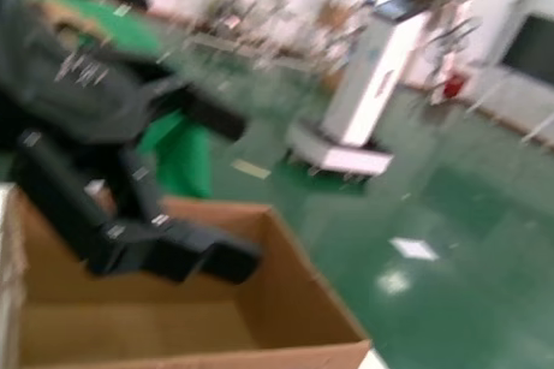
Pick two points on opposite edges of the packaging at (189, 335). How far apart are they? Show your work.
Real span: about 30.3 cm
Endpoints: (7, 326), (369, 344)
Span in the image = sqrt((369 - 7)^2 + (344 - 326)^2) = 362 px
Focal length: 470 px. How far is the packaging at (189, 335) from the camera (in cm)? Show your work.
Distance from the camera = focal length * real span / span in the image = 470 * 30.3 / 362 = 39.3 cm
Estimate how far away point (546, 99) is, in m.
5.748
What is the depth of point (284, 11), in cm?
533.2
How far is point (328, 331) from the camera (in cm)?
48.3
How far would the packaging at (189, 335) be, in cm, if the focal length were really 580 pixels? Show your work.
Distance from the camera = focal length * real span / span in the image = 580 * 30.3 / 362 = 48.5 cm
